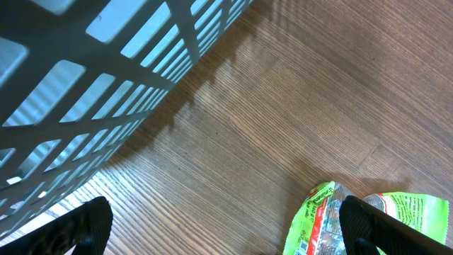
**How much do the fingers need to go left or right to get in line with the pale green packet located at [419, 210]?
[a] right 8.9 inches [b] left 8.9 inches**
a

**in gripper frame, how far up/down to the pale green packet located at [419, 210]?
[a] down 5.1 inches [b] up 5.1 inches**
a

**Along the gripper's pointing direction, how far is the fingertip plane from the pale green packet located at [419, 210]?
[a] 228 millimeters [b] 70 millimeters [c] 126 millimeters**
c

